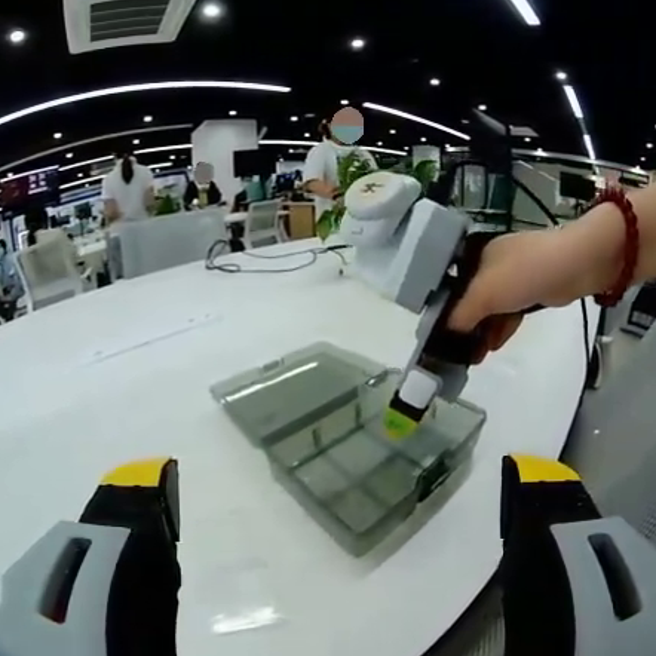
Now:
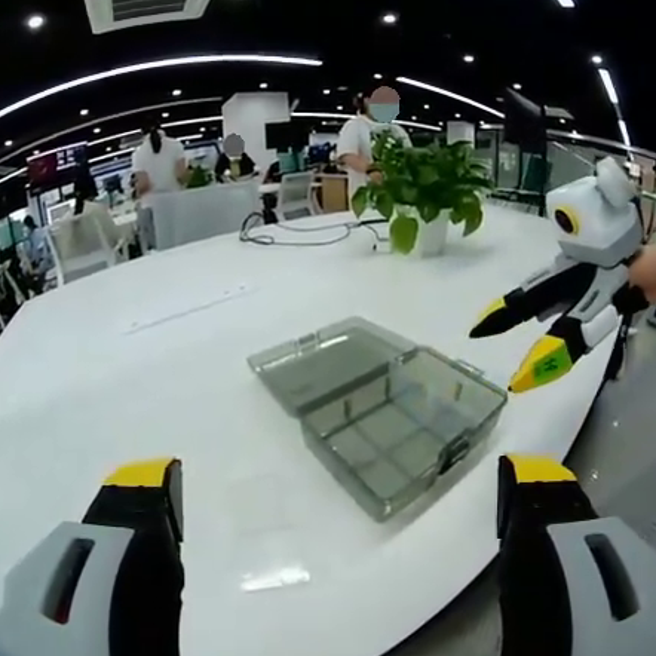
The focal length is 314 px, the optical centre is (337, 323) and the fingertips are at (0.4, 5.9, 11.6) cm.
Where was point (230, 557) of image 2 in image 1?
[201, 597]
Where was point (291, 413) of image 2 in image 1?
[256, 444]
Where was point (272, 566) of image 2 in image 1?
[244, 606]
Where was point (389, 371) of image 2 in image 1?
[359, 396]
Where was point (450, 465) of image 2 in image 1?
[429, 491]
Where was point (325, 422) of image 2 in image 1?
[293, 452]
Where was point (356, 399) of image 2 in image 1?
[325, 427]
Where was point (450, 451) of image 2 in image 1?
[428, 477]
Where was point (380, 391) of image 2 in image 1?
[350, 417]
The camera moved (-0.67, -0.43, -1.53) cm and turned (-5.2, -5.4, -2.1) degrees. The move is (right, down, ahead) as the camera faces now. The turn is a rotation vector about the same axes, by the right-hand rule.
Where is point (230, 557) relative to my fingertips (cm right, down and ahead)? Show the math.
Same point in image 1: (201, 597)
Lens distortion: too large to triangulate
Depth ~ 17.3 cm
Right of the camera ~ -7.8 cm
Down from the camera ~ 17.2 cm
From the fingertips = (right, down, depth) - fingertips = (-7.8, 17.2, 17.3) - (0.4, 5.9, 11.6) = (-8.2, 11.3, 5.7) cm
Between the fingers? no
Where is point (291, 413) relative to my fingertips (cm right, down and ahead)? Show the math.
Same point in image 1: (256, 444)
Lens distortion: small
Corrected for the turn = (256, 444) rotated by (5.2, 5.4, 2.1) degrees = (285, 408)
Shift in x = 285 - 291 = -6 px, too small to triangulate
Depth ~ 26.0 cm
Right of the camera ~ -3.9 cm
Down from the camera ~ 7.7 cm
From the fingertips = (right, down, depth) - fingertips = (-3.9, 7.7, 26.0) - (0.4, 5.9, 11.6) = (-4.3, 1.8, 14.4) cm
Between the fingers? no
